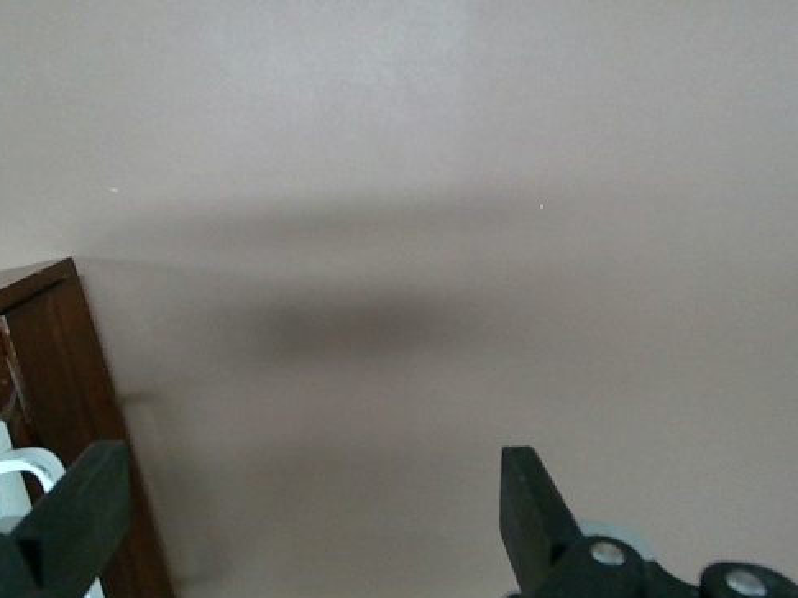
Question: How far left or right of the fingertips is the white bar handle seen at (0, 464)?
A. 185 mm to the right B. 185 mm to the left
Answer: B. 185 mm to the left

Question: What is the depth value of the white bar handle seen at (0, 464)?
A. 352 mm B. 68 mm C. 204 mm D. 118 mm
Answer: A. 352 mm

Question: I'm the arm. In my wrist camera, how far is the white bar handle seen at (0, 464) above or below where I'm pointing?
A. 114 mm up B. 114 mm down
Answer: B. 114 mm down

